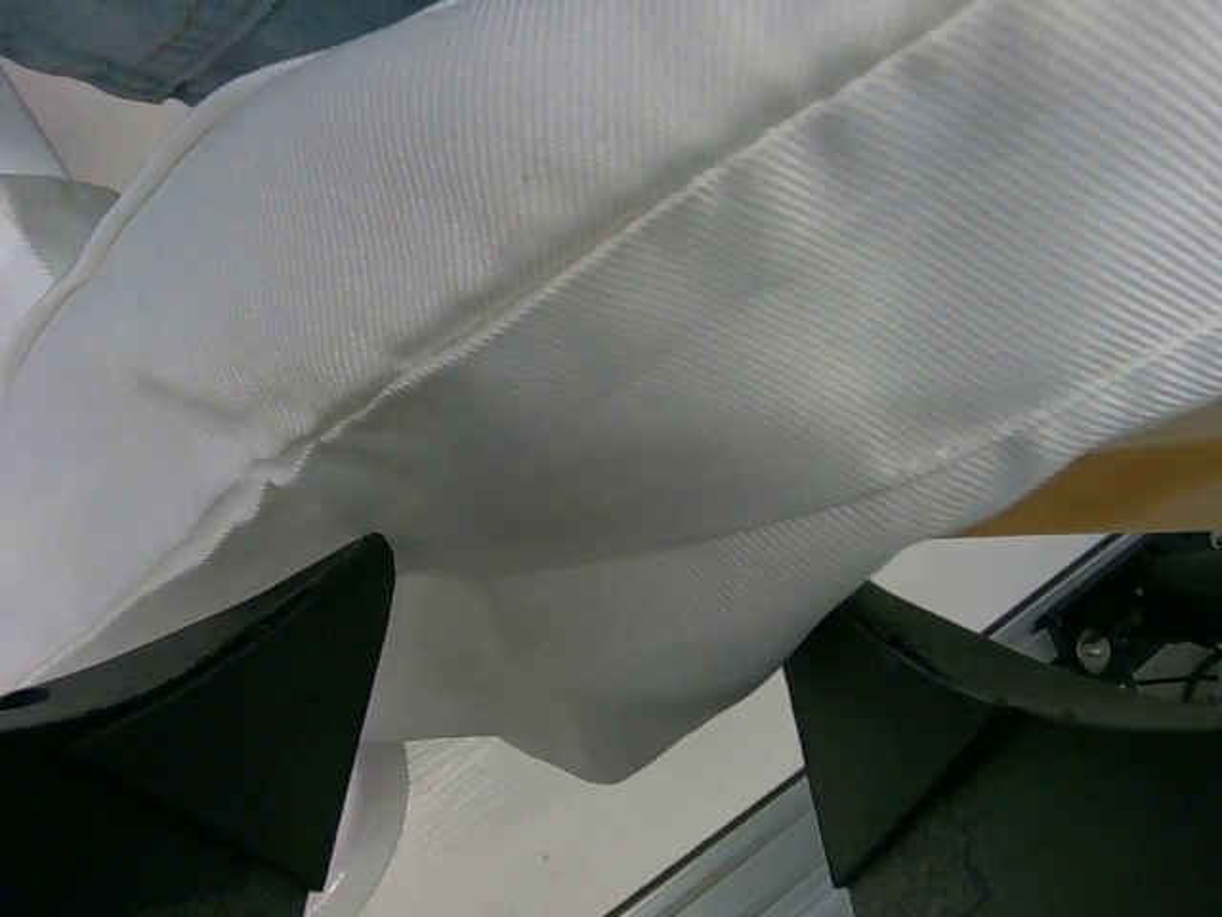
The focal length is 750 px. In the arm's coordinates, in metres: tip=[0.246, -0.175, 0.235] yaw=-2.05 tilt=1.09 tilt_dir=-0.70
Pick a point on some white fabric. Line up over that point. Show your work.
White fabric: at (611, 346)
Where the gripper would land: (582, 553)
Error right in the picture ≈ -0.016 m, ignoring height (the point only appears right of the landing spot because of the viewpoint)
Error up in the picture ≈ 0.024 m
Picture right, in the arm's axes = (cos(yaw), sin(yaw)) = (cos(-2.05), sin(-2.05)) = (-0.461, -0.887)
Picture up, in the arm's axes = (-sin(yaw), cos(yaw)) = (0.887, -0.461)
Move = error right * picture right + error up * picture up = -0.016 * (-0.461, -0.887) + 0.024 * (0.887, -0.461) = (0.029, 0.003) m
Target = tip + move = (0.246, -0.175) + (0.029, 0.003) = (0.275, -0.172) m
Length of the move = sqrt(0.029^2 + 0.003^2) = 0.029 m
Lined up before moving (within 0.02 m)? 0.029 >= 0.02, so no
